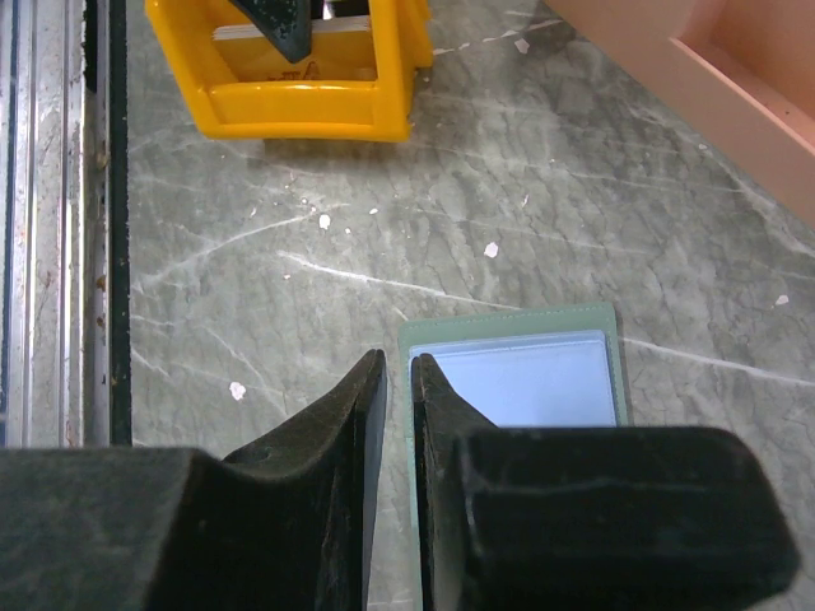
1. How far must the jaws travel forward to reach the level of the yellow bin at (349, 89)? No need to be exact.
approximately 14 cm
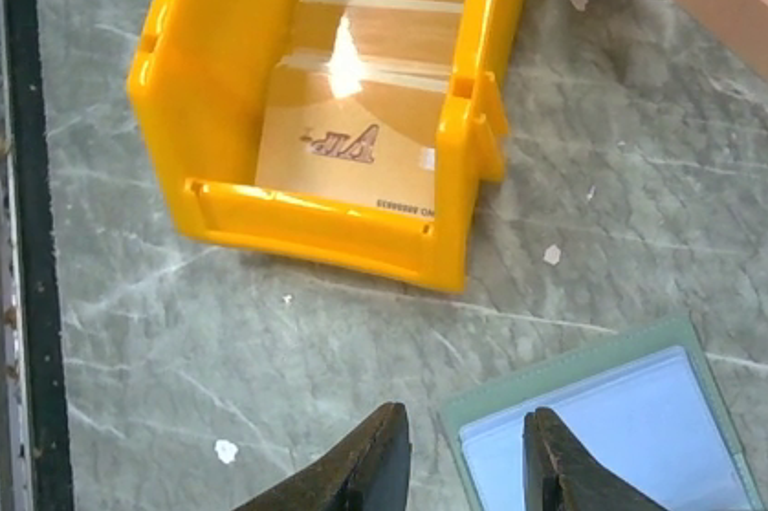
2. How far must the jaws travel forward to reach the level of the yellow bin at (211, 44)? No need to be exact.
approximately 17 cm
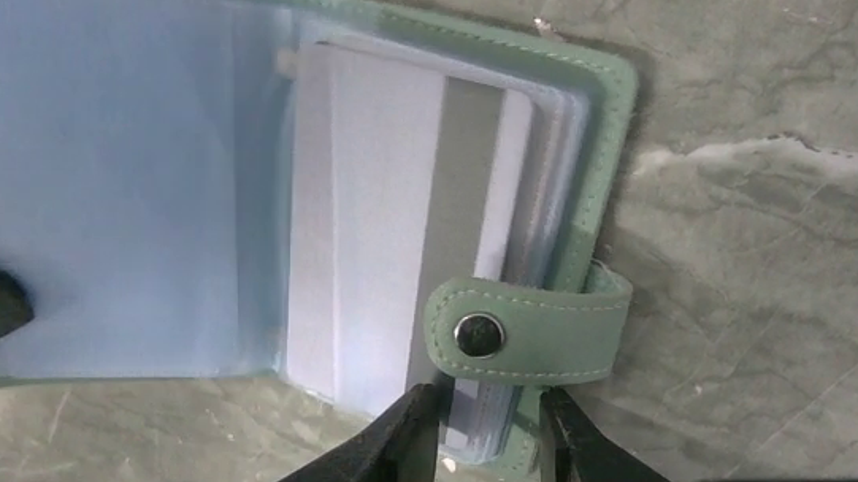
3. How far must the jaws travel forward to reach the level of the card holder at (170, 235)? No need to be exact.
approximately 2 cm
